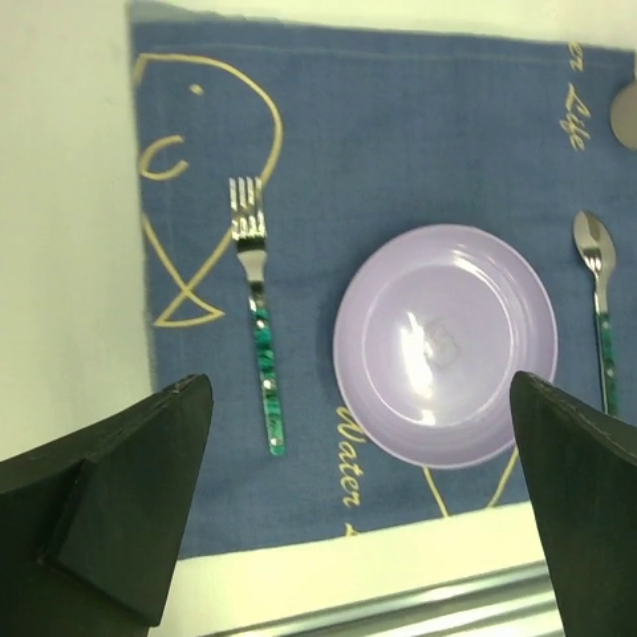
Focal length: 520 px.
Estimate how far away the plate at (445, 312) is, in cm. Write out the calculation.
Physical span ≈ 19.8 cm
Opposite edges: (381, 446), (504, 243)
Span in pixels = sqrt((504 - 381)^2 + (446 - 243)^2) = 237 px
Depth = focal length * physical span / span in pixels = 520 * 19.8 / 237 = 43.4 cm
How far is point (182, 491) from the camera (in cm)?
12.7
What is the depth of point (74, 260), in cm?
37.3
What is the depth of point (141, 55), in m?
0.384
